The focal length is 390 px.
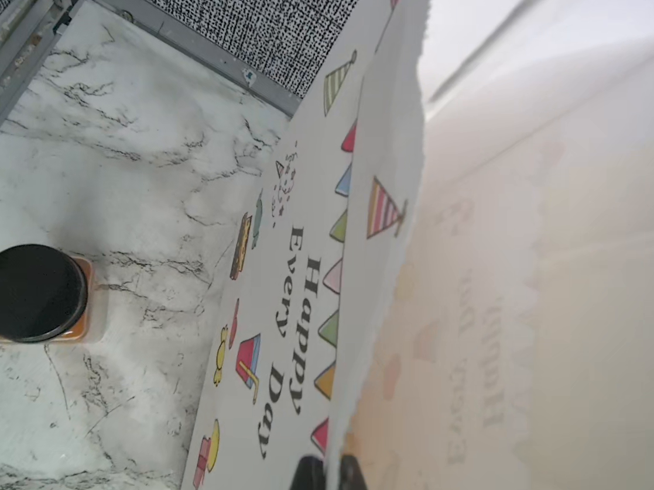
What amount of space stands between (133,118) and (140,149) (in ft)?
0.09

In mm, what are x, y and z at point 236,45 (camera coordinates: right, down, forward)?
(-86, -176, 371)

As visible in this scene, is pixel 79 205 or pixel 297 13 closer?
pixel 79 205

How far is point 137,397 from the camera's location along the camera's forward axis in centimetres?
27.5

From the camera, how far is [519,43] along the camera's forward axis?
0.352ft

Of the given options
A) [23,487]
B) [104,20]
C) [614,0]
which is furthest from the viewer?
[104,20]

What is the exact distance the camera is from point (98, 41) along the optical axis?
31.6 cm

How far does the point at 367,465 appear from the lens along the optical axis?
148 mm

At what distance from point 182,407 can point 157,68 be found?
259mm

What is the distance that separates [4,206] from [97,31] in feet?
0.49

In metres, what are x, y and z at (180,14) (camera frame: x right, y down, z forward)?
(-0.135, -0.198, 0.360)

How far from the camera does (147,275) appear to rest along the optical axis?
11.57 inches

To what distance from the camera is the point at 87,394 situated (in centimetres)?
26.4

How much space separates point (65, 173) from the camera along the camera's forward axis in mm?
286

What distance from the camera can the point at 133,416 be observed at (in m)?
0.27

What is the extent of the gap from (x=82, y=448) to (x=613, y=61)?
0.34m

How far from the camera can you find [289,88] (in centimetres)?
39.4

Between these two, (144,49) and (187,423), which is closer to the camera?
(187,423)

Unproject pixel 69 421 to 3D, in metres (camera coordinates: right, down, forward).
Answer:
(-0.172, 0.111, 0.257)

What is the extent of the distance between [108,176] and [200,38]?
160mm

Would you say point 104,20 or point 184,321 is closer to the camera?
point 184,321

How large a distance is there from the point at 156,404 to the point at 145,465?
0.04 m

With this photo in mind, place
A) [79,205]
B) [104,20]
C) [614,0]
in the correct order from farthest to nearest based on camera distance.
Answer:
[104,20] → [79,205] → [614,0]
